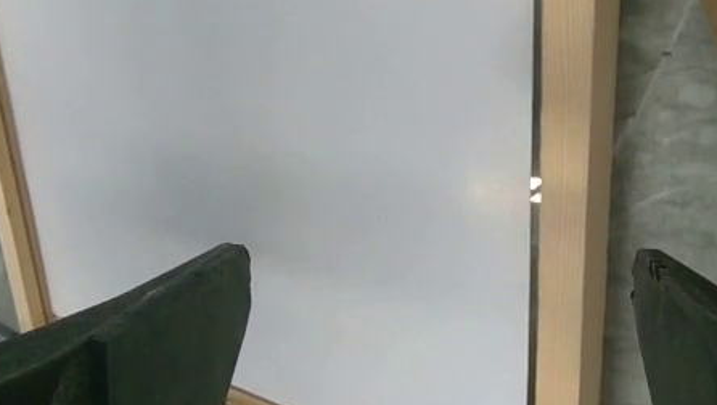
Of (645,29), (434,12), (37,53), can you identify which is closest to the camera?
(645,29)

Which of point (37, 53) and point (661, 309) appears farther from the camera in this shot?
point (37, 53)

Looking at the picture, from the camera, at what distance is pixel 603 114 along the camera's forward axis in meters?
0.186

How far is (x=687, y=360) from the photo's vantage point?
0.106 meters

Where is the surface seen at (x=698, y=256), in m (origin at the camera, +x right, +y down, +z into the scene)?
(0.098, 0.016, 0.190)

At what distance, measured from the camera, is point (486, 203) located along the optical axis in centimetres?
22.6

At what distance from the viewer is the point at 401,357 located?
0.270 meters

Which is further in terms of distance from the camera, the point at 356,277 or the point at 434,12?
the point at 356,277

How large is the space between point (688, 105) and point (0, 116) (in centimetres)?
34.6

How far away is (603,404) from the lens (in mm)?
225

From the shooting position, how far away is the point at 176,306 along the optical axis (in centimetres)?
11.9

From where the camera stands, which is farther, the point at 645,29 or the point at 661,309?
the point at 645,29

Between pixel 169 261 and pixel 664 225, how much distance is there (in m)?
0.240

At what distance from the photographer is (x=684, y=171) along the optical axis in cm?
18.6

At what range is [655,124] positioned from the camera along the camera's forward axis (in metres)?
0.187

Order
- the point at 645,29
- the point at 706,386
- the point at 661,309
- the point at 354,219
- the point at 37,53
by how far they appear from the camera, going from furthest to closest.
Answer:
the point at 37,53 > the point at 354,219 > the point at 645,29 > the point at 661,309 > the point at 706,386

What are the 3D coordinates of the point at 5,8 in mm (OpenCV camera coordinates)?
(-177, -99, 379)

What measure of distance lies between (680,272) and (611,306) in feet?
0.324

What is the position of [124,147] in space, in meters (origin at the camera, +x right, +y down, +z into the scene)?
(-0.109, -0.027, 0.349)

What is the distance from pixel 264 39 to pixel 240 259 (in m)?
0.141

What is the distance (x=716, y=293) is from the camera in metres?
0.108

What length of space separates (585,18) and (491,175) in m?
0.065

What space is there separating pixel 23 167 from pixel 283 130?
198 millimetres
